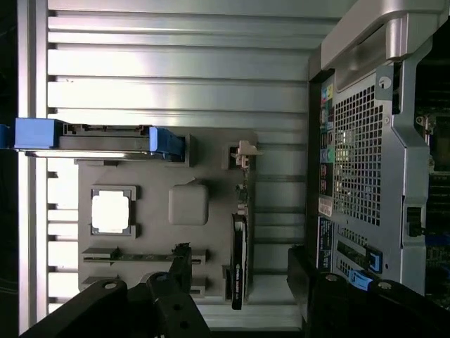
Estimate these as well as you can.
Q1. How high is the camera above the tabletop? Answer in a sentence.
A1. It's 347 mm up.

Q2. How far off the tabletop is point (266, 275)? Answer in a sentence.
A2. Its height is 0 mm.

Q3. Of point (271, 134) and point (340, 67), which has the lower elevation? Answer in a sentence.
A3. It's point (271, 134).

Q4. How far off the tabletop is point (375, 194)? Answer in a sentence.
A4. It's 133 mm up.

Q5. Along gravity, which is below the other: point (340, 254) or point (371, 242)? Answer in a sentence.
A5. Point (340, 254) is lower.

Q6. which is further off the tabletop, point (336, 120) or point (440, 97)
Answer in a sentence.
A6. It's point (336, 120).

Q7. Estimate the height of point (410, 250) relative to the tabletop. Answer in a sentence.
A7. It's 166 mm up.

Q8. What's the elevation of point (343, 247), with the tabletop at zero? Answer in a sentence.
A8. Its height is 39 mm.

